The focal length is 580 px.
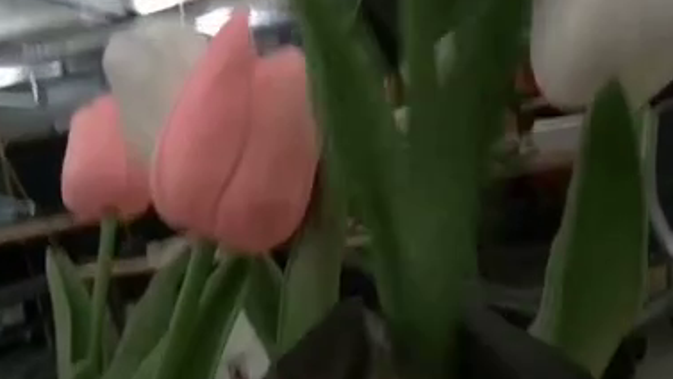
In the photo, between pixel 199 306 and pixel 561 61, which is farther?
pixel 199 306

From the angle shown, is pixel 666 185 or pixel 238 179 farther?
pixel 666 185

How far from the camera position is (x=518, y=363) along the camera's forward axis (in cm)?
7.5

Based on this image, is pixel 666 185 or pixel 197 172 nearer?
pixel 197 172

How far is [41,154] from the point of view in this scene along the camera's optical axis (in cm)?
489.5

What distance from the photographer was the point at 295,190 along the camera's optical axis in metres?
0.119

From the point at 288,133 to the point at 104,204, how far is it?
113mm

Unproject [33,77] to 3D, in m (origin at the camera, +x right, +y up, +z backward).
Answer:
(-2.483, 0.906, -4.919)

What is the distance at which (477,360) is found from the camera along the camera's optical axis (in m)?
0.086

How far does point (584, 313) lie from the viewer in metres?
0.121

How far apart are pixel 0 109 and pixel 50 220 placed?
1790 mm

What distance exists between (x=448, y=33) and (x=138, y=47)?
3.05 inches

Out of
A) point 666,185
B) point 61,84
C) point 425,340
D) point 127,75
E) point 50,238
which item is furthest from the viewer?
point 61,84

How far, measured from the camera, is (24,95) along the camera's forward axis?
4.891 m

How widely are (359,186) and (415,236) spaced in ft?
0.043

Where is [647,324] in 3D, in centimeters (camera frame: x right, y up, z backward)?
(156.3, -67.7, -277.7)

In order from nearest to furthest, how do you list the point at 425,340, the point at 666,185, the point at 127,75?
the point at 425,340, the point at 127,75, the point at 666,185

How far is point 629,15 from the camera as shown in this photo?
0.107m

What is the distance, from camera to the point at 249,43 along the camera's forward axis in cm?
12.3

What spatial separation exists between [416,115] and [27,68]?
5.511m

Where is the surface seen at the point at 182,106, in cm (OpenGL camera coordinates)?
(-3.1, 1.7, -12.1)

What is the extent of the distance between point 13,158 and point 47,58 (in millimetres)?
869

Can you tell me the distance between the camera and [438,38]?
0.104 metres
